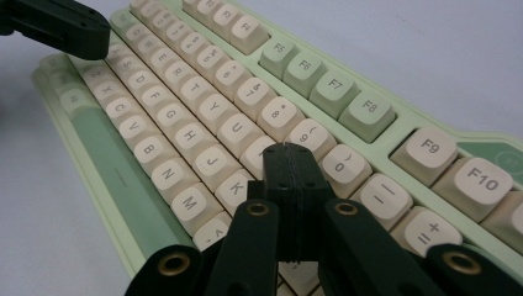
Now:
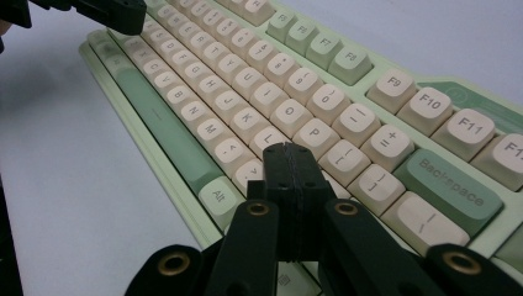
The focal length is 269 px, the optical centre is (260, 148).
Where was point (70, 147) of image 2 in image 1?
[19, 205]
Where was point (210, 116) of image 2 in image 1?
[190, 182]
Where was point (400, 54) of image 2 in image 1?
[418, 87]
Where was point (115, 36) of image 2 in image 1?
[74, 63]
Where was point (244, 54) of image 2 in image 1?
[232, 95]
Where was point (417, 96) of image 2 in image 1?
[464, 170]
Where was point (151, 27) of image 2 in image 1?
[117, 53]
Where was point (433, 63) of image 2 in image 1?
[459, 99]
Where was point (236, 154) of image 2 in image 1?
hidden
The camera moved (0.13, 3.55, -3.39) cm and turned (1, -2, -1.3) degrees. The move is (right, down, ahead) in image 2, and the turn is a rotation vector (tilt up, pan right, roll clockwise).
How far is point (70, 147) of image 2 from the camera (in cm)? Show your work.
Match in image 1: (19, 205)
Lens distortion: small
Without the rotation = (19, 205) rotated by (-1, 2, 1.3) degrees = (33, 203)
Shift in y = 203 − 147 = 56 px
Pixels from centre = 203 − 148 = 55 px
Depth = (focal length × move down − pixels from centre × move ahead) ÷ shift = (269 × 3.55 − 55 × (-3.39)) ÷ 56 = (954.95 − (-186.45)) ÷ 56 = 1141.4 ÷ 56 = 20.4 cm
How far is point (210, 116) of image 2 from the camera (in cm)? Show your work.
Match in image 1: (190, 182)
Lens distortion: small
Without the rotation = (190, 182) rotated by (-1, 2, 1.3) degrees = (199, 185)
Shift in y = 185 − 116 = 69 px
Pixels from centre = 185 − 148 = 37 px
Depth = (focal length × move down − pixels from centre × move ahead) ÷ shift = (269 × 3.55 − 37 × (-3.39)) ÷ 69 = (954.95 − (-125.43)) ÷ 69 = 1080.38 ÷ 69 = 15.7 cm
